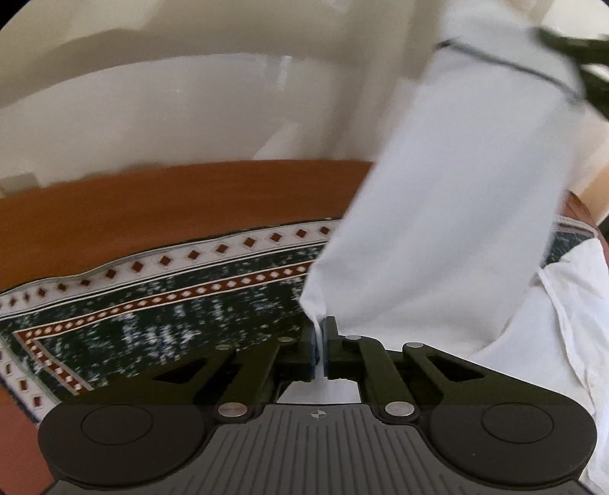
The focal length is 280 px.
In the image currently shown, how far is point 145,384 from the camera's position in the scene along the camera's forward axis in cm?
6.4

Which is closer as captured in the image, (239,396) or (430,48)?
(239,396)

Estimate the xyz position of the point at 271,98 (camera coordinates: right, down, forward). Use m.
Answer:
(-0.038, -0.138, 0.216)

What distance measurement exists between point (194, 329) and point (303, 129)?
205 millimetres

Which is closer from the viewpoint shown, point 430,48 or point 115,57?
point 115,57

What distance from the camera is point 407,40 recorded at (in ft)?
0.64

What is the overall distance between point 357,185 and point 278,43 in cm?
15.8

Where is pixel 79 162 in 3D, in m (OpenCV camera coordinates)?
(-0.213, -0.087, 0.179)

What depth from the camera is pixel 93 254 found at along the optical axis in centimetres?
16.5

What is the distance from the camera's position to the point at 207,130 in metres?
0.22

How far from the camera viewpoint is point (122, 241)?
7.01 inches

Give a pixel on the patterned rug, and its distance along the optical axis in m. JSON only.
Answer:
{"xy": [182, 304], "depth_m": 0.166}

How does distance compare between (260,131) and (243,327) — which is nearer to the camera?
(243,327)

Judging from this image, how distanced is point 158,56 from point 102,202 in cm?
13.0

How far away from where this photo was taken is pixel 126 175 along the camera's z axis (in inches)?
8.45

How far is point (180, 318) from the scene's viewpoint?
16.1cm

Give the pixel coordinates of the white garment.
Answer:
(449, 213)

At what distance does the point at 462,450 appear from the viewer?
0.132ft

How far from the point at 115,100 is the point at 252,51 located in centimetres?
11.5

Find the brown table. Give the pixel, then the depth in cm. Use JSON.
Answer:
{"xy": [152, 198], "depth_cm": 20.8}
